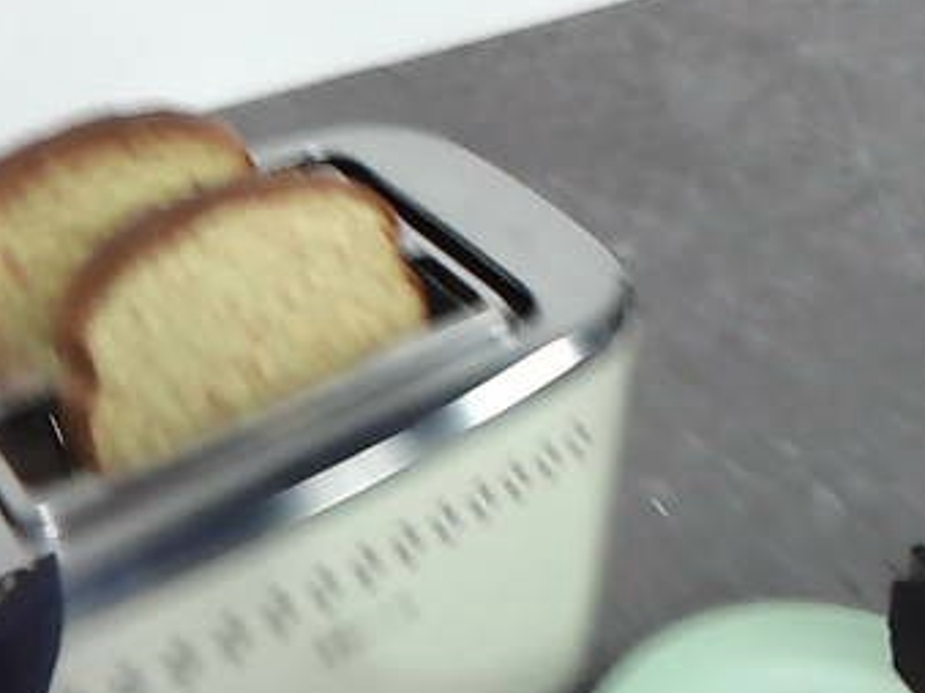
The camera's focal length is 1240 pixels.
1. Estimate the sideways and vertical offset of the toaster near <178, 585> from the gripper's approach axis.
Shift 7.1 centimeters left and 8.3 centimeters down.
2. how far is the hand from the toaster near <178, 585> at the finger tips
The toaster near <178, 585> is 17.4 centimeters away.
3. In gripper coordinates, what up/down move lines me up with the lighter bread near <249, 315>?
Shift 3.5 centimeters down.
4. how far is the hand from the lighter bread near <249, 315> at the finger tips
The lighter bread near <249, 315> is 20.5 centimeters away.
